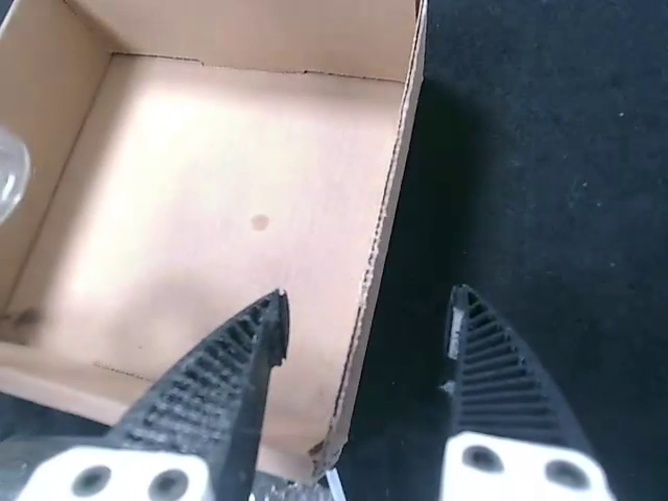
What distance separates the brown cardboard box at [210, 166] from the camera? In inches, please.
10.1 in

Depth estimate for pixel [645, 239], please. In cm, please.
18.3 cm

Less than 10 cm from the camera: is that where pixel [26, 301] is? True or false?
False

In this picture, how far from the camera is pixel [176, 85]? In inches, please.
10.9 in

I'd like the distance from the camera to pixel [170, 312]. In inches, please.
9.2 in

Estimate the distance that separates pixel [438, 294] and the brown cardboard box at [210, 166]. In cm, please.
14.0 cm

